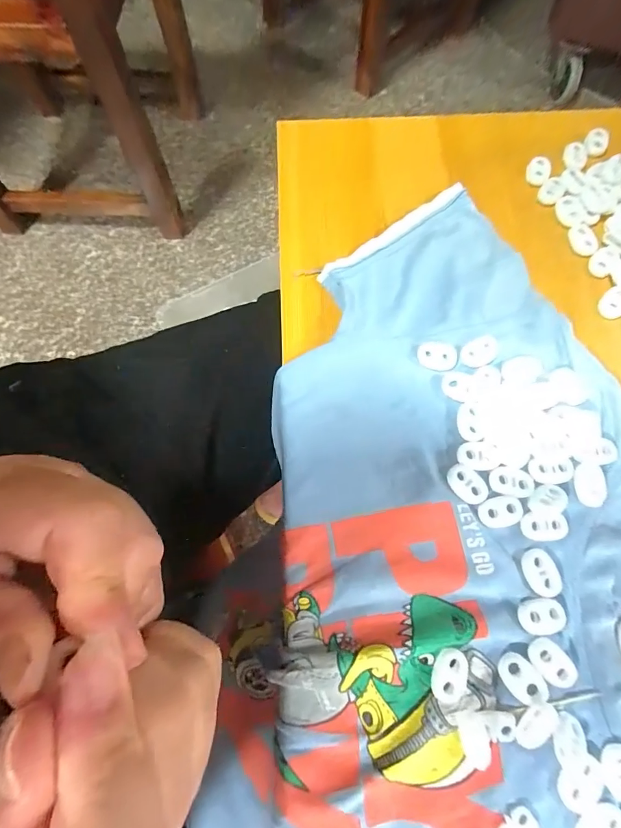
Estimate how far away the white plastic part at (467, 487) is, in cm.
21.4
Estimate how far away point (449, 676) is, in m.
0.184
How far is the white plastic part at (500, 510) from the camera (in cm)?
21.0
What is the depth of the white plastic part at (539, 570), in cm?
20.2
